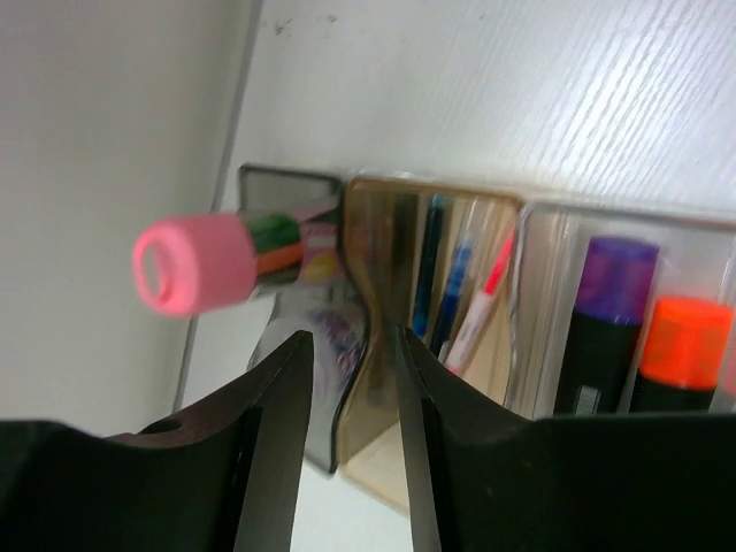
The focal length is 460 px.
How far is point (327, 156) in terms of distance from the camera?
0.293 meters

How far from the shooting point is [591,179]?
0.202 m

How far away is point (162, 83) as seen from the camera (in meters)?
0.301

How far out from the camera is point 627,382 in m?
0.200

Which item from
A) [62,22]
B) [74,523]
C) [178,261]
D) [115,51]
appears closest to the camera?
[74,523]

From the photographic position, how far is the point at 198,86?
32.2cm

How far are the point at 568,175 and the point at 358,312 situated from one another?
0.454ft

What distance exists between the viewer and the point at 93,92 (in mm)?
271

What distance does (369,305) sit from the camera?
0.762ft

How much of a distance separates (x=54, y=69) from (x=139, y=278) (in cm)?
15.9

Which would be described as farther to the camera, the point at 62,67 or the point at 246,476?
the point at 62,67

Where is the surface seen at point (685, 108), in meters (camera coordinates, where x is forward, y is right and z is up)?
(0.176, 0.124, 0.067)

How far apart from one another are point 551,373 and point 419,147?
0.138 metres

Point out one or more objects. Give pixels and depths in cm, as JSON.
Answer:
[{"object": "pink-capped glue stick", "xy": [190, 262], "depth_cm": 17.8}, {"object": "purple marker", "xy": [615, 311], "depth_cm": 18.7}]

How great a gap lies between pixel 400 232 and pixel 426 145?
0.163ft

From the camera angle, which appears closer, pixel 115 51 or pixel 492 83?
pixel 492 83

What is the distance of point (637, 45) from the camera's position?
0.597 feet

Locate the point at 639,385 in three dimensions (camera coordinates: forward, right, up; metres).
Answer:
(0.192, 0.115, -0.046)
